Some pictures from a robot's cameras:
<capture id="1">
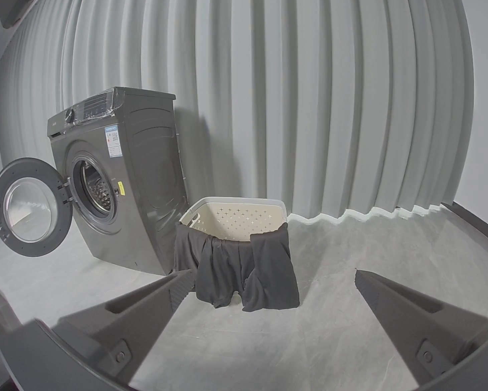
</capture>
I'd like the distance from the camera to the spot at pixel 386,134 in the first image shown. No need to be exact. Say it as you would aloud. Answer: Eighty-four centimetres.
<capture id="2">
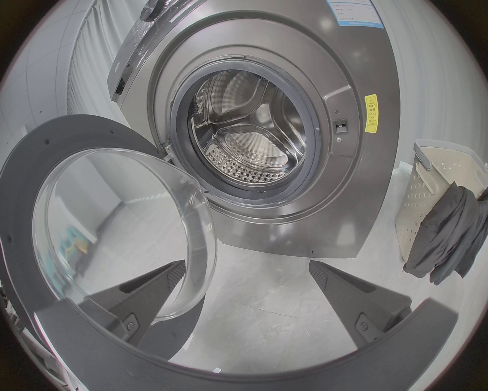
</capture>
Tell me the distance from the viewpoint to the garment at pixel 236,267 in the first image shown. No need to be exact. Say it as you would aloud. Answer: Fifty-six centimetres.
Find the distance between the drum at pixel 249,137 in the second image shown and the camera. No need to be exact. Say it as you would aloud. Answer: Fifty-two centimetres.
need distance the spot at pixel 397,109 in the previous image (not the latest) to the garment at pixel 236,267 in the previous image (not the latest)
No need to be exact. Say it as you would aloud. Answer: One hundred thirty centimetres.
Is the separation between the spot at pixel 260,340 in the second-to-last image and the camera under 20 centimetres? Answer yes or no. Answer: No.
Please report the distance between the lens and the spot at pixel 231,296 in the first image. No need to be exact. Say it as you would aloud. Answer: Fifty-nine centimetres.
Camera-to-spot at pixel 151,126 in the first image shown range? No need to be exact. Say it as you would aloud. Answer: Sixty-eight centimetres.
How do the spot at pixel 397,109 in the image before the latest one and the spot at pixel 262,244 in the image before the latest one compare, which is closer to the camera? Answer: The spot at pixel 262,244 in the image before the latest one.
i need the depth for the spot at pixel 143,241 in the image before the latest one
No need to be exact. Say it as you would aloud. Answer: Seventy-one centimetres.
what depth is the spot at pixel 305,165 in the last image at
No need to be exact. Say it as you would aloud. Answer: Twenty-two centimetres.
